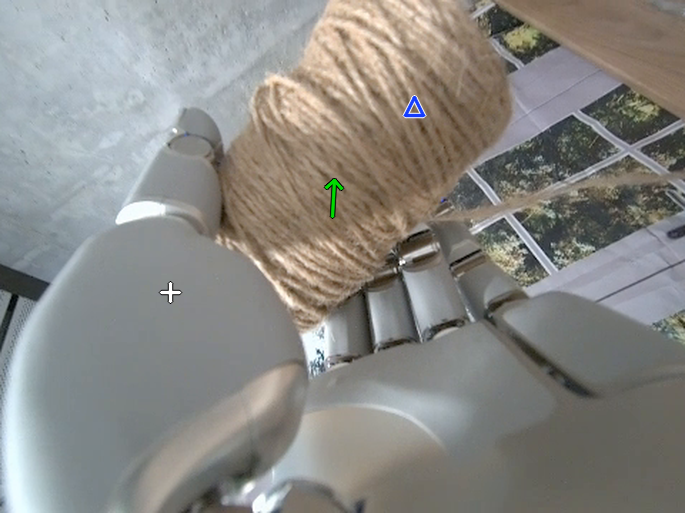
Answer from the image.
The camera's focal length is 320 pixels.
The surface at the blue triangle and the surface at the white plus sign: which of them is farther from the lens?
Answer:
surface at the blue triangle
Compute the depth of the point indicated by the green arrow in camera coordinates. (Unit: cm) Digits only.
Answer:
8.8
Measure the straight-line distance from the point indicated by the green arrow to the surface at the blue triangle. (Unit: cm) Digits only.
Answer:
2.7
